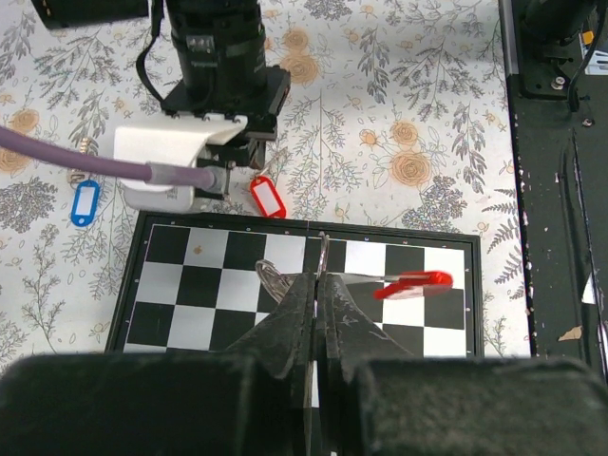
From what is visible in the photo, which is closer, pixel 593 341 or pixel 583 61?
pixel 593 341

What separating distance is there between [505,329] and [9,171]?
1.684ft

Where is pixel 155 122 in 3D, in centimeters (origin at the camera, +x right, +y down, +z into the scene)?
(-8.7, -6.2, 24.6)

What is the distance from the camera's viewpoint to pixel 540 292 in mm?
367

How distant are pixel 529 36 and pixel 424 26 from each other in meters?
0.121

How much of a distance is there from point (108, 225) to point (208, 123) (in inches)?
8.30

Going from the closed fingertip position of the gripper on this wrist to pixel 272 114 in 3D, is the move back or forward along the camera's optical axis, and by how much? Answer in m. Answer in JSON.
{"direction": "forward", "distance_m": 0.115}

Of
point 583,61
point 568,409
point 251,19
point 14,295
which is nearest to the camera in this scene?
point 568,409

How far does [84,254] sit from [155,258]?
8.1 cm

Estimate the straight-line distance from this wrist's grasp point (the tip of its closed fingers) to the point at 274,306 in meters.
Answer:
0.212

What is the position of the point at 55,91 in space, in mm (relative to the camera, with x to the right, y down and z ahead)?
(-274, -151, 465)

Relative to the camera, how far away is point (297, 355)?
7.5 cm

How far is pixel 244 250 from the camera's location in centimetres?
37.2

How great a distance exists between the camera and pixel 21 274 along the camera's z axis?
1.299ft

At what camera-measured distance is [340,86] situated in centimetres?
45.3

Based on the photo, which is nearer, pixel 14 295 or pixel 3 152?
pixel 14 295

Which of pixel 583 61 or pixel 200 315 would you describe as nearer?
pixel 200 315

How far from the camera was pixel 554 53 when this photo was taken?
440 millimetres

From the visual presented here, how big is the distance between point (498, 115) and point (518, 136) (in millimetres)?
32

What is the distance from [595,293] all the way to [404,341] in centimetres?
19.2

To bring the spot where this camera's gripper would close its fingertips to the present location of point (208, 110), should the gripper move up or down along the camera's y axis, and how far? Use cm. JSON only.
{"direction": "up", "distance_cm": 9.6}

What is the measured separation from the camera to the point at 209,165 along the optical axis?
23.9 cm

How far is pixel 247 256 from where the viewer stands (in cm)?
37.0

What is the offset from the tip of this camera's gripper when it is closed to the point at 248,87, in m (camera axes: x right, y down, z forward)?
(-0.043, -0.112, 0.121)

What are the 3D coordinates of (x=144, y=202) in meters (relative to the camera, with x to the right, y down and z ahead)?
(-0.087, -0.014, 0.228)

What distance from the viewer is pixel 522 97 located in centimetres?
43.8

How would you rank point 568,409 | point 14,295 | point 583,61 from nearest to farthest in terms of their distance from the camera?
point 568,409, point 14,295, point 583,61
